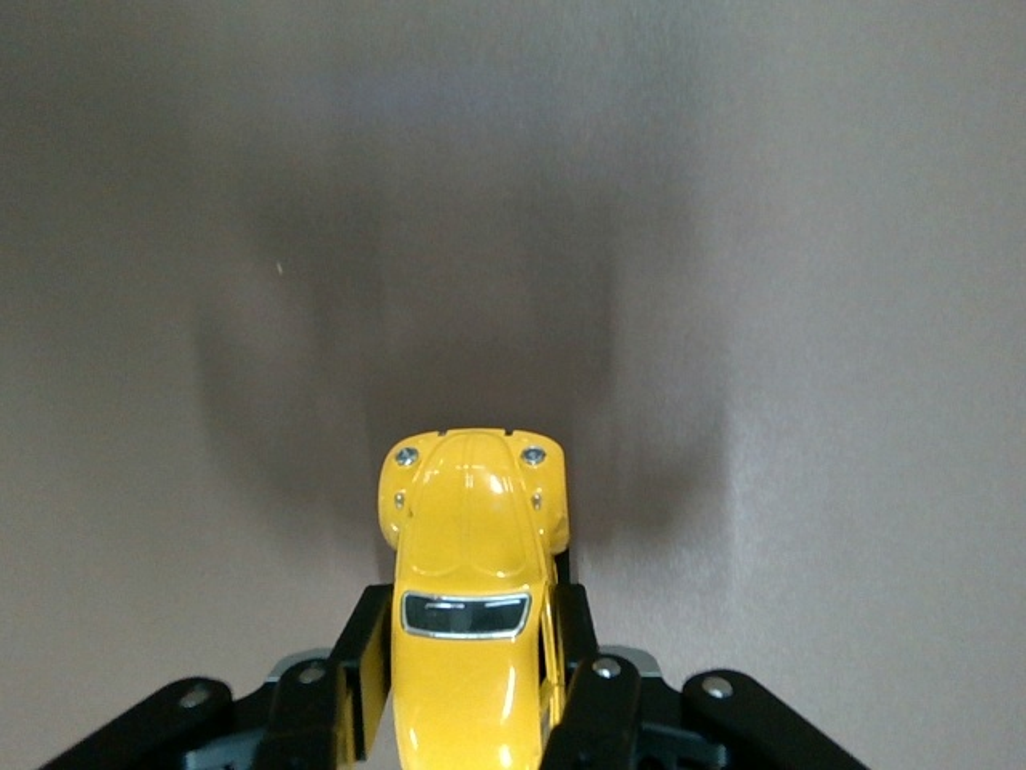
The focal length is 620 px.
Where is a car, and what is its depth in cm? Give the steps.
Location: (472, 498)
Endpoints: (393, 599), (550, 599)
Span in pixels = 550 − 393 = 157 px
Real span ≈ 3.5 cm
Distance from the camera = focal length × real span / span in pixels = 620 × 3.5 / 157 = 13.8 cm
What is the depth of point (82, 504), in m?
0.181
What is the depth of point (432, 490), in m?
0.143
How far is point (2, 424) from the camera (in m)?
0.180
